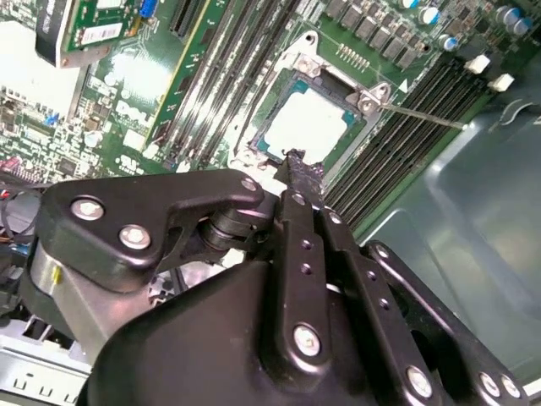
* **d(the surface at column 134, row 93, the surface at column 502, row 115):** 22.7 cm
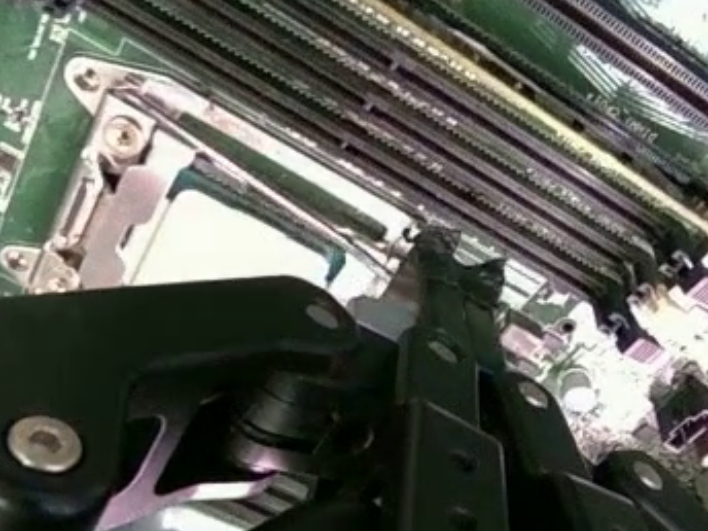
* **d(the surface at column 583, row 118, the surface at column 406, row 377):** 8.7 cm
